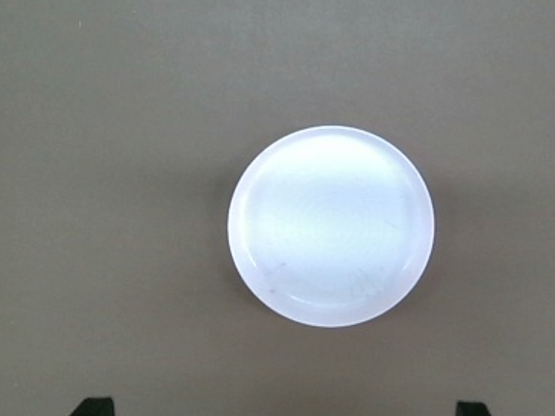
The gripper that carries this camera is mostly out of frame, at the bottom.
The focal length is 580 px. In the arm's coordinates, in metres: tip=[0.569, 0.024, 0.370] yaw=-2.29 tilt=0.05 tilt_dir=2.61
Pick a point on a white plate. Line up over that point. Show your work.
White plate: at (329, 225)
Spot straight below the gripper: (308, 204)
Error right in the picture ≈ 0.020 m
Error up in the picture ≈ -0.020 m
Picture right, in the arm's axes = (cos(yaw), sin(yaw)) = (cos(-2.29), sin(-2.29)) = (-0.659, -0.752)
Picture up, in the arm's axes = (-sin(yaw), cos(yaw)) = (0.752, -0.659)
Move = error right × picture right + error up × picture up = 0.020 × (-0.659, -0.752) + (-0.020) × (0.752, -0.659) = (-0.028, -0.002) m
New position = tip + move = (0.569, 0.024) + (-0.028, -0.002) = (0.541, 0.022) m
Length of the move = √((-0.028)² + (-0.002)²) = 0.028 m
Lined up to begin with (within 0.02 m)? 0.028 ≥ 0.02, so no
